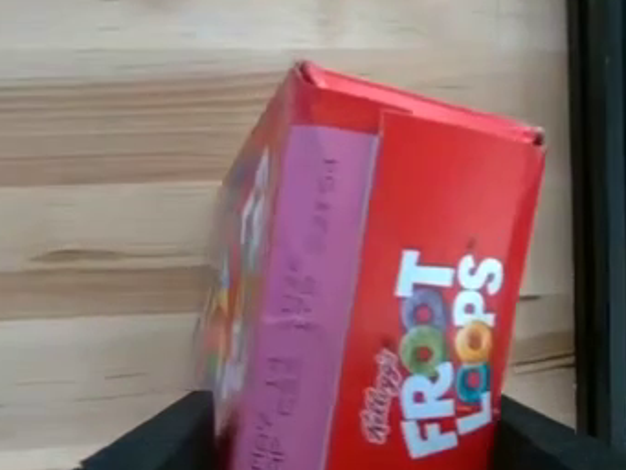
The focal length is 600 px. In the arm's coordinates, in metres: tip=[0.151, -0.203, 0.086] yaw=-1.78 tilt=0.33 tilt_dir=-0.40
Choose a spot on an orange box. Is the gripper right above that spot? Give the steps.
Orange box: at (380, 188)
Where the gripper would land: (350, 411)
Error right in the picture ≈ 0.001 m
Error up in the picture ≈ 0.037 m
Picture right, in the arm's axes = (cos(yaw), sin(yaw)) = (cos(-1.78), sin(-1.78)) = (-0.208, -0.978)
Picture up, in the arm's axes = (-sin(yaw), cos(yaw)) = (0.978, -0.208)
Move = error right × picture right + error up × picture up = 0.001 × (-0.208, -0.978) + 0.037 × (0.978, -0.208) = (0.036, -0.009) m
Goal = tip + move = (0.151, -0.203) + (0.036, -0.009) = (0.187, -0.212) m
Length of the move = √(0.036² + (-0.009)²) = 0.037 m
Lined up (within 0.02 m)? 0.037 ≥ 0.02, so no
